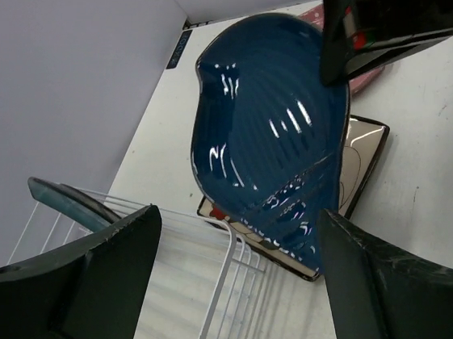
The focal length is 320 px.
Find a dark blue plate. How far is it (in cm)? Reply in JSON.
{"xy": [269, 127], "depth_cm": 26.3}
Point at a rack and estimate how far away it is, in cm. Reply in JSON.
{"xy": [201, 303], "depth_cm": 43.2}
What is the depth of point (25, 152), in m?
0.52
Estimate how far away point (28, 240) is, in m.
0.54
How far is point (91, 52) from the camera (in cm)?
58.9
